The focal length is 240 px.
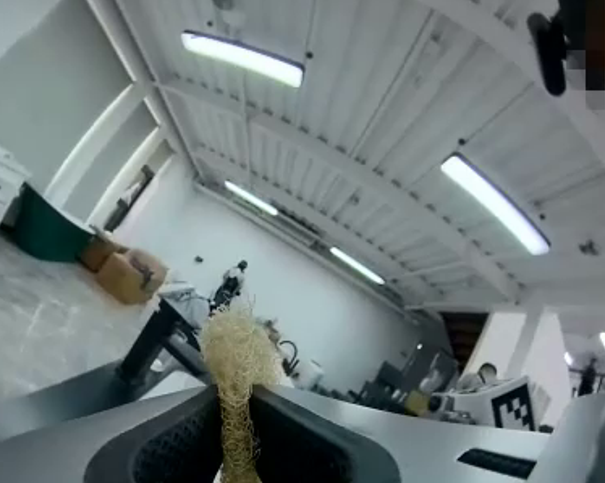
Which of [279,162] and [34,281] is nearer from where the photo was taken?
[34,281]

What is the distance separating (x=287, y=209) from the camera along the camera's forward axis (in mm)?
4694

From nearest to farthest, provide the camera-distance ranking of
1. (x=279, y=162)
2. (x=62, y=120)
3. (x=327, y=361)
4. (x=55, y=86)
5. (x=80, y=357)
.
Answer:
(x=80, y=357) < (x=55, y=86) < (x=62, y=120) < (x=279, y=162) < (x=327, y=361)

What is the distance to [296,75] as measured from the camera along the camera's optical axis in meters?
1.71

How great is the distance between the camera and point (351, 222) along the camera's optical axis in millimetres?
4180

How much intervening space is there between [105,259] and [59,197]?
3.375ft

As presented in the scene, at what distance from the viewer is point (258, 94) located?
255.0 centimetres

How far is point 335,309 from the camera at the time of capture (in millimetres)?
5089

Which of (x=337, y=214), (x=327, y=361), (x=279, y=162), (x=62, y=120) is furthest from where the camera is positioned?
(x=327, y=361)

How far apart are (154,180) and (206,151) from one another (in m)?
1.15

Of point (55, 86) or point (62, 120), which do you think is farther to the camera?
point (62, 120)

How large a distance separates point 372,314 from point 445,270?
6.400 feet

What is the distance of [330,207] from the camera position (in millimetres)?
4130

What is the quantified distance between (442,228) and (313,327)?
3.16 metres

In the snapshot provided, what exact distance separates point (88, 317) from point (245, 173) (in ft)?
11.51

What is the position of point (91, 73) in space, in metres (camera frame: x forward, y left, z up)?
(1.851, 2.219, 2.052)

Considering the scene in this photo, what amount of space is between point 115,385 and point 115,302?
2.69 meters

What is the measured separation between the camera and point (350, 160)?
279.3 cm

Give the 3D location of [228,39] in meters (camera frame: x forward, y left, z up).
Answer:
(1.651, 0.483, 1.661)

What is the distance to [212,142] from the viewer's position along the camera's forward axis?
4046 mm

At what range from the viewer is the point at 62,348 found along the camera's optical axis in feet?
3.28

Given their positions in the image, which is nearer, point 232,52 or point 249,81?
point 232,52

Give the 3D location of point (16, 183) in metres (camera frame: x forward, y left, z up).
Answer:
(1.215, 2.419, 0.617)
